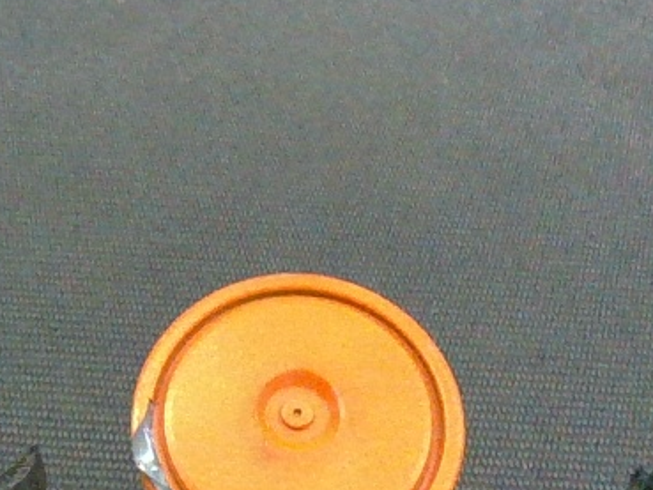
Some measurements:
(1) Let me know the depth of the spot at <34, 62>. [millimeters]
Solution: 265 mm.
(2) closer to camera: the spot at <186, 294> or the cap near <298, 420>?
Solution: The cap near <298, 420>.
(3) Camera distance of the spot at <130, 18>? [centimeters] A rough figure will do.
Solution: 29 cm.
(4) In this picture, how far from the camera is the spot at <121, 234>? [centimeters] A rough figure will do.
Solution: 21 cm.
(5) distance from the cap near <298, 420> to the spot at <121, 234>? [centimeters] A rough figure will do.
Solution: 14 cm.
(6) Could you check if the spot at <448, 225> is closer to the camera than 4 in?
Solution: No.
